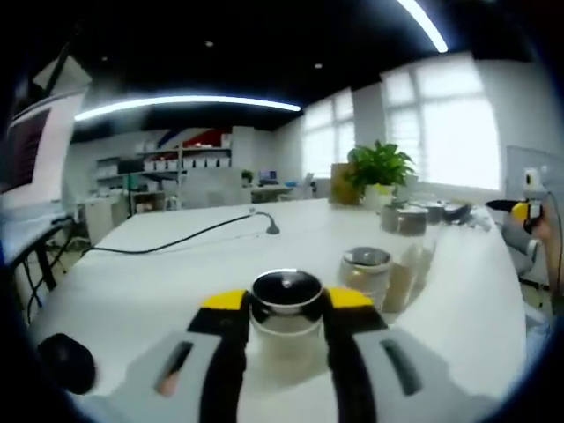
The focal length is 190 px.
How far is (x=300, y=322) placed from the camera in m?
0.087

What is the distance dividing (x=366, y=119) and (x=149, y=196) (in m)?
5.314

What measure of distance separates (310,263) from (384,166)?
72.8cm

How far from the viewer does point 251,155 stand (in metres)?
5.187

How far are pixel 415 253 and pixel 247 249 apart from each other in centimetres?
32.0

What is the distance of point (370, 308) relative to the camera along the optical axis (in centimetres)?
8.0

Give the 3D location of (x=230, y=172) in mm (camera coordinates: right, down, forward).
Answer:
(-444, -291, 1380)

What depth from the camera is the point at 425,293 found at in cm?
18.6

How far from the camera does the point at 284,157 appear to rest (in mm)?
5227

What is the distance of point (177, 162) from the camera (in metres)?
4.180

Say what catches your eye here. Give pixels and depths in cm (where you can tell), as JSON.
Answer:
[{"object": "white table", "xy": [141, 282], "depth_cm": 20.7}, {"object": "black mouse", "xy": [60, 363]}, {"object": "glass seasoning bottle", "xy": [285, 310]}, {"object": "microphone", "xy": [272, 228], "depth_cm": 49.8}]

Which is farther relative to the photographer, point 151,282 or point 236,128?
point 236,128

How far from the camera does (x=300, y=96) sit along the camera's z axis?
3641mm

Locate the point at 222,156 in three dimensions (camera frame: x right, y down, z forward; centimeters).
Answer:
(-180.5, -148.0, 478.7)

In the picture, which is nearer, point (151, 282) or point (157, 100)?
point (151, 282)

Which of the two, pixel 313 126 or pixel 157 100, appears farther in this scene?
pixel 313 126

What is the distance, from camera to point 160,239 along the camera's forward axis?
0.414 metres

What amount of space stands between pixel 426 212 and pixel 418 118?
2.647 m
